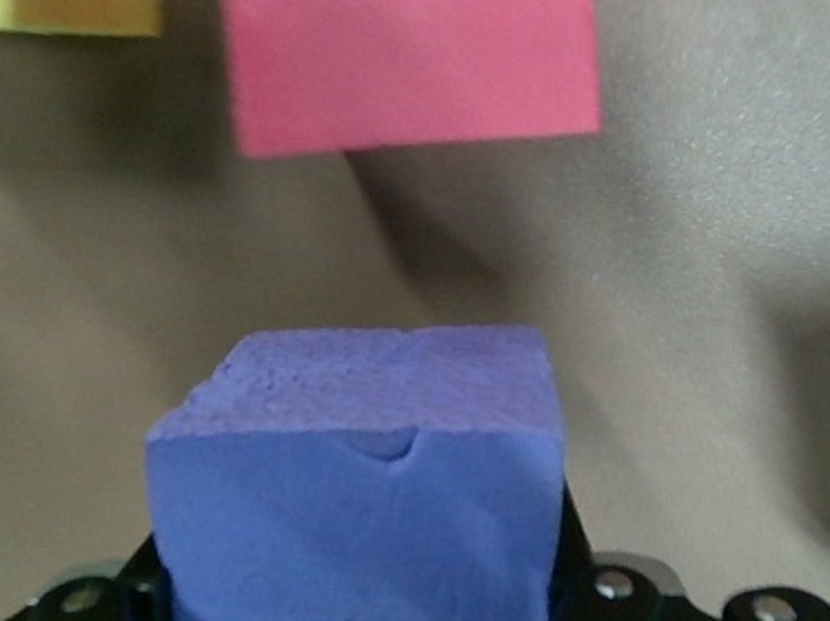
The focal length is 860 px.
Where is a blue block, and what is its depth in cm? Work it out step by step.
Location: (358, 484)
Opposite edges: (154, 522), (558, 522)
Apparent size = 558 - 154 = 404 px
Physical size ≈ 5.5 cm
Distance = focal length · physical size / apparent size = 860 · 5.5 / 404 = 11.7 cm
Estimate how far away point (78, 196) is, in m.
0.21
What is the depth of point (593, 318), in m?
0.20
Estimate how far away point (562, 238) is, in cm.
19.4
